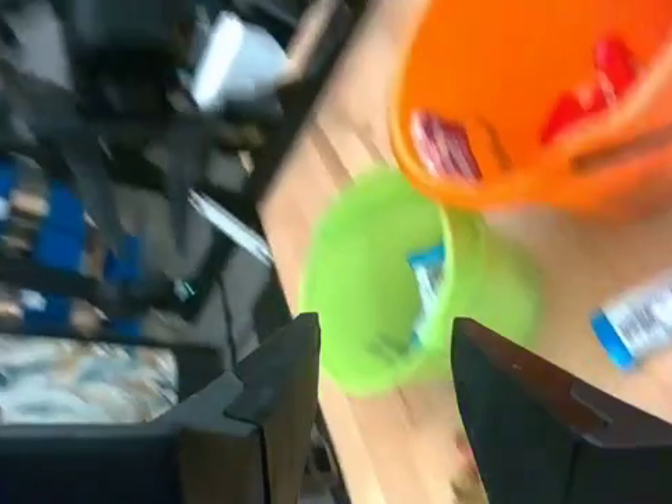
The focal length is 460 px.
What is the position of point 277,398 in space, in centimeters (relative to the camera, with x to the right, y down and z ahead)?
(-0.8, 2.1, 6.5)

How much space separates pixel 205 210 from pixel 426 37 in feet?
1.607

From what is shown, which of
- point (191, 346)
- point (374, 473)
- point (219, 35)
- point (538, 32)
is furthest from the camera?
point (191, 346)

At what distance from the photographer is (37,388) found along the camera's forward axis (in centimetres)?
203.4

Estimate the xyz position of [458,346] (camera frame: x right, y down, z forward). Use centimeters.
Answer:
(2.7, 2.1, 9.8)

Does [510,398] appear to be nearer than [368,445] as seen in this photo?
Yes

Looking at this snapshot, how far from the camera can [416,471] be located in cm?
36.3

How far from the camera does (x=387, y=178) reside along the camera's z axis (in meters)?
0.306

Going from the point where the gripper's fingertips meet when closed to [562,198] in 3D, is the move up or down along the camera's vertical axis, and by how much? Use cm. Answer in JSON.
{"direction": "up", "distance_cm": 4.5}

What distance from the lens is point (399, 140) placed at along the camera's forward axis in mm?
260

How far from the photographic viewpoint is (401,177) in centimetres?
29.9

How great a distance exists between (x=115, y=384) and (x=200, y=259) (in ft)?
5.769

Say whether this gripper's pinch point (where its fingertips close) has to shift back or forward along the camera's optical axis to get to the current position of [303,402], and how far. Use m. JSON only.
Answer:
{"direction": "back", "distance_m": 0.027}

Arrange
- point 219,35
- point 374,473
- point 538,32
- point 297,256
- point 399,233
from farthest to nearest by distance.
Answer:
point 219,35 → point 297,256 → point 374,473 → point 399,233 → point 538,32

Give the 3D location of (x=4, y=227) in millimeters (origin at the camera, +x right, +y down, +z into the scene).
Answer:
(-2553, -189, 3509)

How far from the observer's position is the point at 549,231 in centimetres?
31.3

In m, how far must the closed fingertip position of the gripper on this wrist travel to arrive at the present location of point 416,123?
0.191

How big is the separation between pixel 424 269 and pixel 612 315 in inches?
5.47

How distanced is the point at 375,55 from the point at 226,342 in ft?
8.473

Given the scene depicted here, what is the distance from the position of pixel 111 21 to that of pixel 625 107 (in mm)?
224

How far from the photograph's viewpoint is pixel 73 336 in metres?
2.373

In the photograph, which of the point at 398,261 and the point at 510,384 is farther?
the point at 398,261

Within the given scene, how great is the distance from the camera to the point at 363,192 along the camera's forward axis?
1.066 ft

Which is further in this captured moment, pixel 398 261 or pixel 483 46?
pixel 398 261

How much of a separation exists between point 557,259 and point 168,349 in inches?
102.89

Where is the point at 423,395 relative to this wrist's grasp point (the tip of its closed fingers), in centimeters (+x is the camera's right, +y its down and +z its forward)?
(6.0, 10.0, 26.6)

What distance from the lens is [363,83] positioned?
557mm
